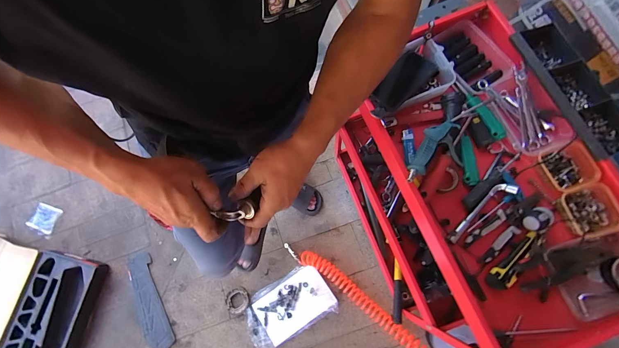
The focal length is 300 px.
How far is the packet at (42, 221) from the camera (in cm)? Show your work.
Edge pixels: (53, 206), (38, 233)
Real span across the view ≈ 13.7 cm
Span in the image = sqrt((53 - 38)^2 + (233 - 206)^2) = 31 px
Distance = focal length * real span / span in the image = 300 * 13.7 / 31 = 132.6 cm
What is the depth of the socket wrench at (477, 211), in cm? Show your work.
Edge pixels: (448, 240), (516, 185)
Real span across the view ≈ 16.5 cm
Span in the image = sqrt((516 - 448)^2 + (240 - 185)^2) = 87 px
Distance = focal length * real span / span in the image = 300 * 16.5 / 87 = 56.9 cm
